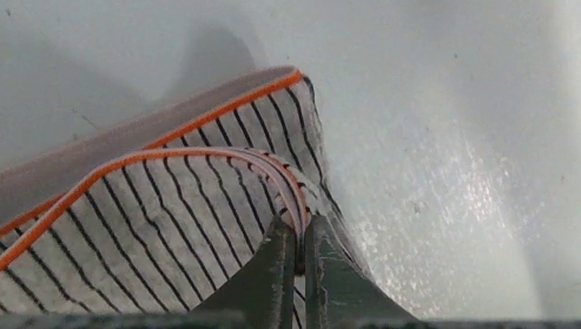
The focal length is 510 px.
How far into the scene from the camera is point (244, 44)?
0.171m

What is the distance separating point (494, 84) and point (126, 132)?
163 mm

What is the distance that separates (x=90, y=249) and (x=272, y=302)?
0.357 feet

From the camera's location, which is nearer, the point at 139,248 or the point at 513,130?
the point at 139,248

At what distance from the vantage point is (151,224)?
0.587ft

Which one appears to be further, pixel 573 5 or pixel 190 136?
pixel 573 5

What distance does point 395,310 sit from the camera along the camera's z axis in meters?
0.082

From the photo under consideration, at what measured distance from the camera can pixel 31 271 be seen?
16.4cm

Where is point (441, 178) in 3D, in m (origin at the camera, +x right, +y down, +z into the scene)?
(0.071, 0.007, 0.237)

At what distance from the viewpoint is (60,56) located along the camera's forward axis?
5.85 inches

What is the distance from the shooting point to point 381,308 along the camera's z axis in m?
0.082

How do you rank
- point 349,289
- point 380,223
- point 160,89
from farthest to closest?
point 380,223 → point 160,89 → point 349,289

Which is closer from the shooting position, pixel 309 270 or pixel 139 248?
pixel 309 270

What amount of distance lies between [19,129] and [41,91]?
0.043 feet

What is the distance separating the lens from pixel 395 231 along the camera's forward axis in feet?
0.772

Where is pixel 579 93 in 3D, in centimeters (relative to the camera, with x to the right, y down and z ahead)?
(15.3, -3.7, 26.1)

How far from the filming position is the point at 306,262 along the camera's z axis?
0.109 m

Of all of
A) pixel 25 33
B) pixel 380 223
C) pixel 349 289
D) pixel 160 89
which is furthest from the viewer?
pixel 380 223

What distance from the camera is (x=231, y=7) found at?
0.542ft

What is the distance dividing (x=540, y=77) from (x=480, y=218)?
7.7 cm

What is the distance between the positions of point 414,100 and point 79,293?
14.8 cm

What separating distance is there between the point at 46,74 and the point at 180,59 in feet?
0.129

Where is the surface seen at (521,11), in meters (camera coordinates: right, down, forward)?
(0.103, -0.068, 0.222)
